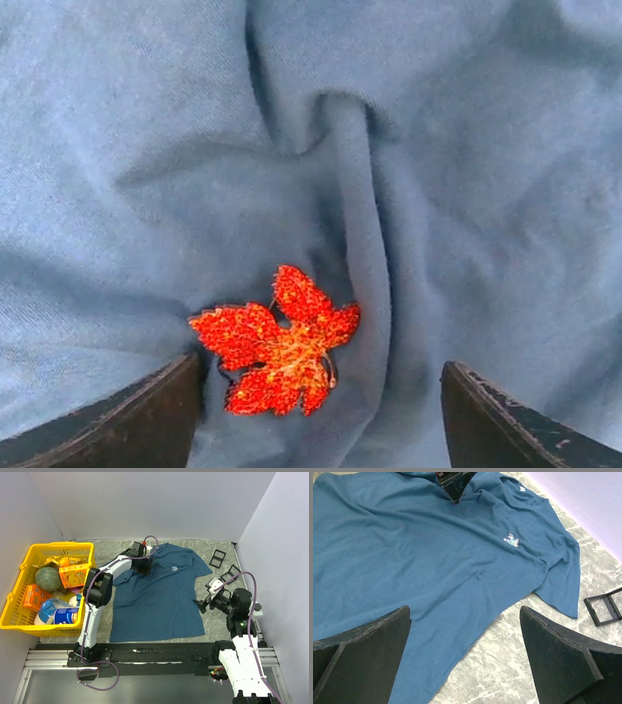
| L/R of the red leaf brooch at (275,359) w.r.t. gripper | Left |
